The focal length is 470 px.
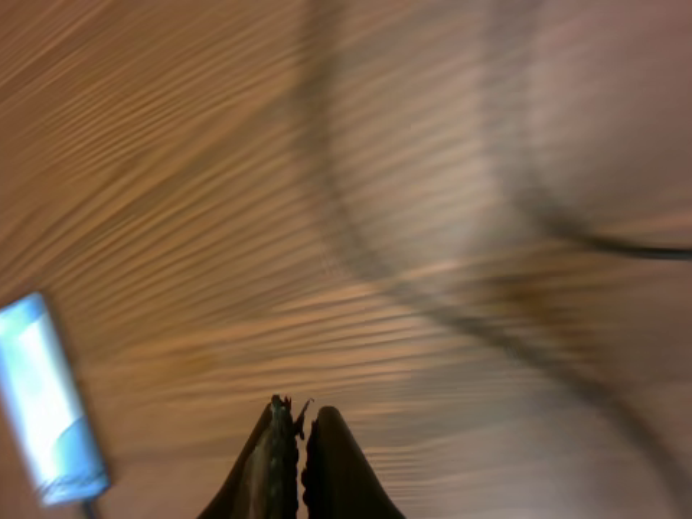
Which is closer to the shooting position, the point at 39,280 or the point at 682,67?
the point at 682,67

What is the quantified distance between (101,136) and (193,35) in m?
0.096

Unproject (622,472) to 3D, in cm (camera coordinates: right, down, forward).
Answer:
(12.7, 9.8, 22.3)

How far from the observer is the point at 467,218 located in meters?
0.231

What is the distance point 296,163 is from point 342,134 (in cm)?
3.1

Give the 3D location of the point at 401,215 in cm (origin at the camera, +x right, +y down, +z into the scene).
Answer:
(2.8, -2.3, 24.2)

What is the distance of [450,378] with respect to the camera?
0.803 ft

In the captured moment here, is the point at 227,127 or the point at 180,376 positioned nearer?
the point at 227,127

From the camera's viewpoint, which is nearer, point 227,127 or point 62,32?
point 227,127

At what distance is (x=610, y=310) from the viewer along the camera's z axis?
0.216 meters

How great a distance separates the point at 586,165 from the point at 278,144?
0.500 feet

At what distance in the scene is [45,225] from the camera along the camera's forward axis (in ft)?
1.100

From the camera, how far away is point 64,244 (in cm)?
33.1

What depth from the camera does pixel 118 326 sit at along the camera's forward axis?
323mm

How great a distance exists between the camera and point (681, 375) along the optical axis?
0.690ft

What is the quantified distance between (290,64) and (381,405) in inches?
7.61

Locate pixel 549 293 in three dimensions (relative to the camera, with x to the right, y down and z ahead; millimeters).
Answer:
(94, 16, 223)

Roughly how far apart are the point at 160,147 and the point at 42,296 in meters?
0.166

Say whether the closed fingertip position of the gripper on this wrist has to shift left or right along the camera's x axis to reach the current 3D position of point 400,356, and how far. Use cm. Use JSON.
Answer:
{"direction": "right", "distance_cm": 3.5}

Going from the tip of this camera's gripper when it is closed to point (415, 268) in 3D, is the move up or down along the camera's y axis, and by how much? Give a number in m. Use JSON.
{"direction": "up", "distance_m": 0.030}

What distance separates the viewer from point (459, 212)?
0.232 meters

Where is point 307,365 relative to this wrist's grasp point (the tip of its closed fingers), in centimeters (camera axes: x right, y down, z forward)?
(-1.6, 2.7, 17.9)

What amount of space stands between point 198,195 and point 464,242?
0.527ft

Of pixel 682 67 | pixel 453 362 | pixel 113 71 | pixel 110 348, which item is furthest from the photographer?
pixel 110 348

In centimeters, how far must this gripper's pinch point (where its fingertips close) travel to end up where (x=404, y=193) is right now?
16.4

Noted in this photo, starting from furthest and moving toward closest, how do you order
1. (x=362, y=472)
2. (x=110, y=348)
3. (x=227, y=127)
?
(x=110, y=348) > (x=227, y=127) > (x=362, y=472)

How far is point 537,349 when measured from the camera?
229mm
